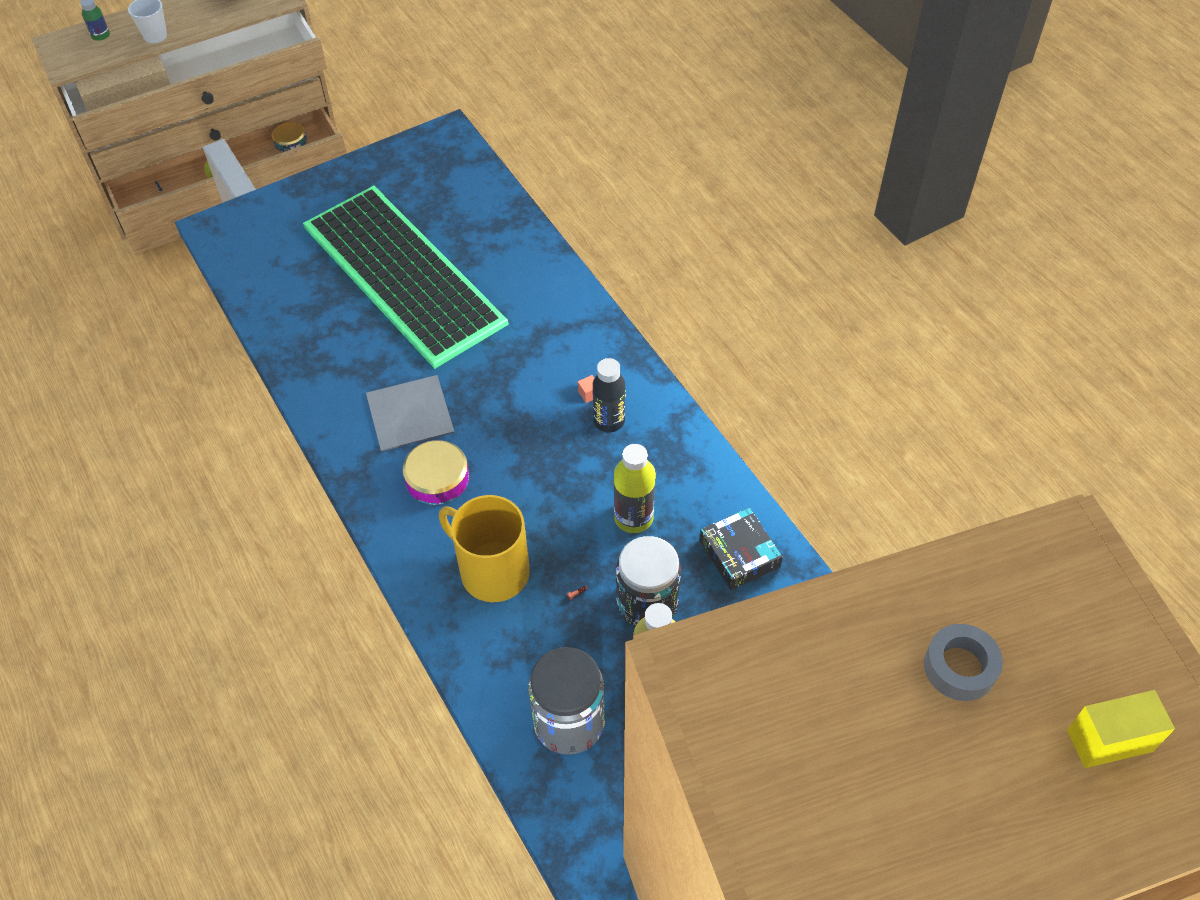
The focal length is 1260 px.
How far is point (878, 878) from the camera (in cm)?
85.0
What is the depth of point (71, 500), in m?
2.79
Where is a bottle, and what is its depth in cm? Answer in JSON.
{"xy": [608, 396], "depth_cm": 165.7}
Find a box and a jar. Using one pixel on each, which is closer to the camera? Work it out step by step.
Box: at (740, 548), depth ≈ 158.6 cm
Jar: at (567, 700), depth ≈ 137.1 cm
Depths: 137.1 < 158.6
Answer: jar
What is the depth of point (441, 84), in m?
3.57
